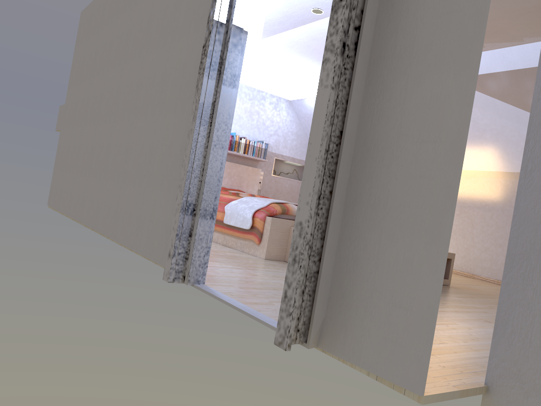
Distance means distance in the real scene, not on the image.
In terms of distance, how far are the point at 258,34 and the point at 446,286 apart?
2.89 meters

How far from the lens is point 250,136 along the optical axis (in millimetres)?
7288

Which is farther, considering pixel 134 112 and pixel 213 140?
pixel 134 112

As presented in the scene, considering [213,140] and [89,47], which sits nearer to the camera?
[213,140]

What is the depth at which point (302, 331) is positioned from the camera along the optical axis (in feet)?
5.35

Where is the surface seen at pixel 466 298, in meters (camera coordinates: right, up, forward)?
(1.52, -0.74, 3.63)

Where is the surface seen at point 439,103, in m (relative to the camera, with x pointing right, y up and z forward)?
(0.50, 0.30, 1.39)

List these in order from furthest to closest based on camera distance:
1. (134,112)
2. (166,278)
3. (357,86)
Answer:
(134,112)
(166,278)
(357,86)

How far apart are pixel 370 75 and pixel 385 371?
977 mm

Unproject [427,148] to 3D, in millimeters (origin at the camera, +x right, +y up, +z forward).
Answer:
(469, 164, 1402)

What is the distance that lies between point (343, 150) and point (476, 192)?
15.7 ft

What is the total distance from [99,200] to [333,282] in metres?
2.91

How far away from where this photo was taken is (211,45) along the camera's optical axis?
231 cm

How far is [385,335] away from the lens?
1427 mm

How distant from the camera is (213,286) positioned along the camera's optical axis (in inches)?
93.0

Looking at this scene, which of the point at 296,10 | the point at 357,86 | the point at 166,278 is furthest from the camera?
the point at 296,10

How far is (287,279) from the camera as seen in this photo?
1568 millimetres

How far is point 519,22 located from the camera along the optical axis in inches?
160

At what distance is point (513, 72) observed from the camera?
4.71 m

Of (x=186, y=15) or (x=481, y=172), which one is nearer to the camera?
(x=186, y=15)

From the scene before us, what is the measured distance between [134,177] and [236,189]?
376cm

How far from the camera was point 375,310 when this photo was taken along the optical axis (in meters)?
1.47

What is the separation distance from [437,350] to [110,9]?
4.32 m
